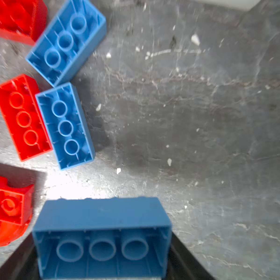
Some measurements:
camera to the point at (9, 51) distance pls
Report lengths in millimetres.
125 mm
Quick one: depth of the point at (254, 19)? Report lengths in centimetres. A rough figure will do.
16 cm
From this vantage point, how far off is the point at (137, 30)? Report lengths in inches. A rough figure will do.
6 in
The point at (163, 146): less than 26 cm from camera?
Yes
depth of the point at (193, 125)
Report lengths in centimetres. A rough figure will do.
16 cm
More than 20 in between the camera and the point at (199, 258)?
No
